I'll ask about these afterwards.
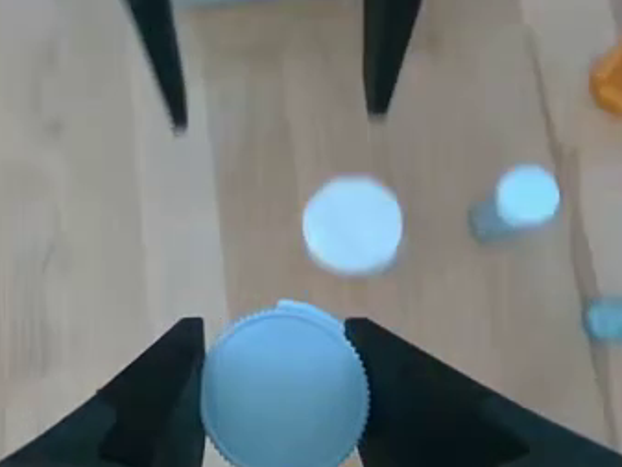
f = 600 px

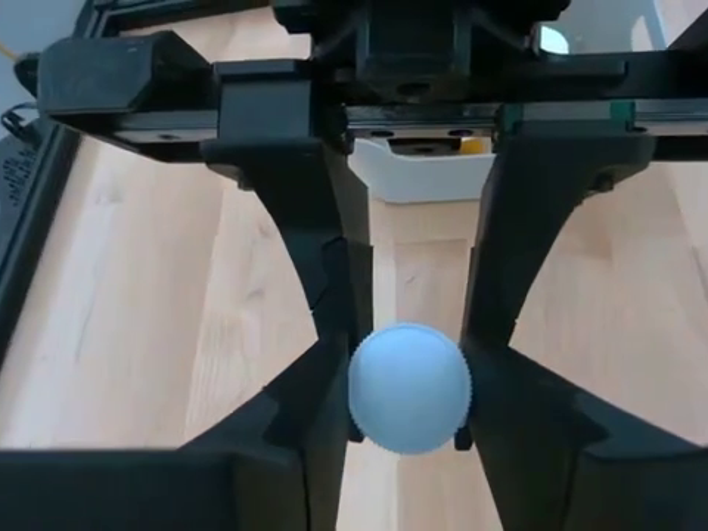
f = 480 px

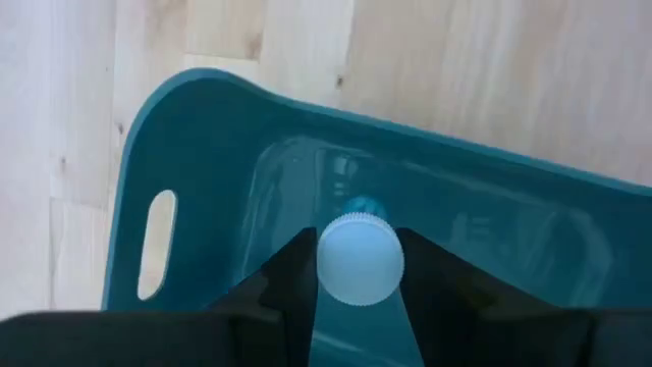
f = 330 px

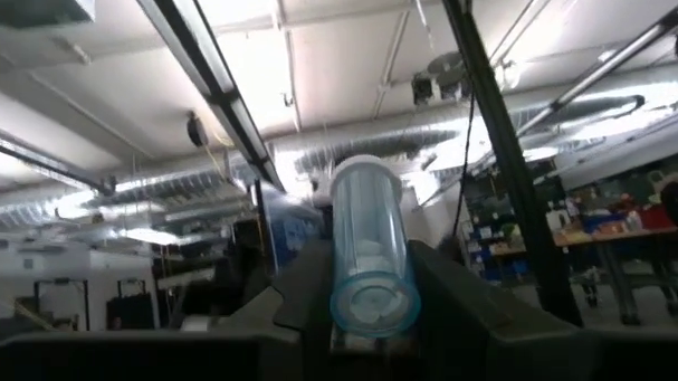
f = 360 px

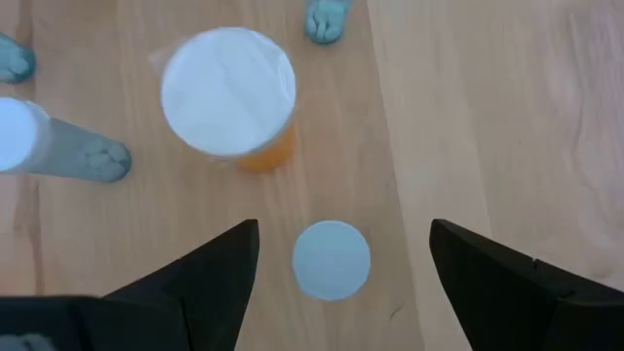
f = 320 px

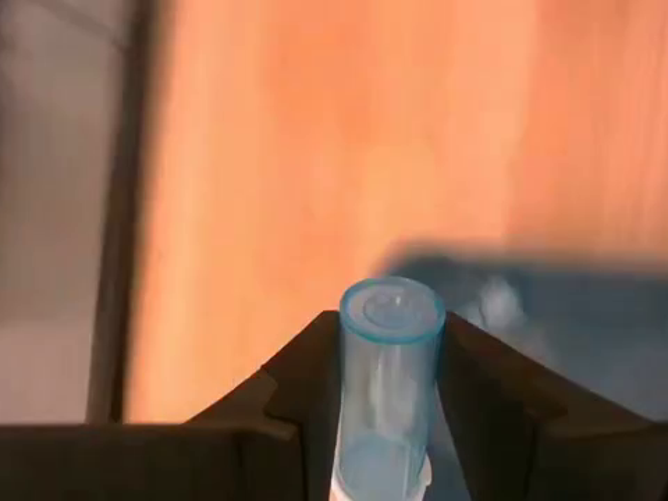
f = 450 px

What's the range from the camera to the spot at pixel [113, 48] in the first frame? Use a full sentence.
The camera is 36.5 centimetres from the spot at pixel [113, 48] in the first frame.

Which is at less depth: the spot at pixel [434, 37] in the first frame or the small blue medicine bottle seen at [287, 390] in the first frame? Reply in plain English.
Closer: the small blue medicine bottle seen at [287, 390] in the first frame

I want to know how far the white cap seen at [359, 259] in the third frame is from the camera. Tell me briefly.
Estimated at 9.6 centimetres.

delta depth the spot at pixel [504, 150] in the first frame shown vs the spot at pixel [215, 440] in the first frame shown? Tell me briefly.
Something like 26.1 centimetres.

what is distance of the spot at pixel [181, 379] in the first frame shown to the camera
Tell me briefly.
That's 7.8 centimetres.

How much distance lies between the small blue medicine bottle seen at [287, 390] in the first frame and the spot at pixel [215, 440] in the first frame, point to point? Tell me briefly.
I get 1.3 centimetres.

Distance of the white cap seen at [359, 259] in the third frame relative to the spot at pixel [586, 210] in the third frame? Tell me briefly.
I'd say 11.8 centimetres.

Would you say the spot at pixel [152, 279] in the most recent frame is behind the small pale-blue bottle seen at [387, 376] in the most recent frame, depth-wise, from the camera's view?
yes

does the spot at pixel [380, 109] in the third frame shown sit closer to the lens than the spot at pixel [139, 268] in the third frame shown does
no

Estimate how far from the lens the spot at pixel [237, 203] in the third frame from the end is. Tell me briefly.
About 546.6 centimetres from the camera.

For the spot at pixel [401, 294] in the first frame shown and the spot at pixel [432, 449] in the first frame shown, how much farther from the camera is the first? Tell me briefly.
It's 26.5 centimetres deeper.

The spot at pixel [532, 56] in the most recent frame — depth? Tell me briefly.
Estimated at 25.9 centimetres.

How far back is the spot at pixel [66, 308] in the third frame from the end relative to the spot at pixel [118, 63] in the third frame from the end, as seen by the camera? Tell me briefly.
By about 127.7 centimetres.

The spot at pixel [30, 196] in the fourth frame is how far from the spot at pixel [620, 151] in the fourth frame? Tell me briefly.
It comes to 784.1 centimetres.

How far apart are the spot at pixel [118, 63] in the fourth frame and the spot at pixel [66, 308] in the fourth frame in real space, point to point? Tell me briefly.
approx 311.3 centimetres

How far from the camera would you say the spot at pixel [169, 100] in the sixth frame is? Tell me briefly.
It's 38.6 centimetres away.

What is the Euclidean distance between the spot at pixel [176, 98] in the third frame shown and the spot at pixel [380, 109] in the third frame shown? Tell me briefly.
About 9.7 centimetres.

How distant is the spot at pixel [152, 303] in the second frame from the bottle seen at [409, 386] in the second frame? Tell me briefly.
They're about 30.8 centimetres apart.

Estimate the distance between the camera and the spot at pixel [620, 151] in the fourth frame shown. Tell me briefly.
It's roughly 519.2 centimetres from the lens.

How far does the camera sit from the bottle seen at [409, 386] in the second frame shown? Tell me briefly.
Depth: 9.6 centimetres.

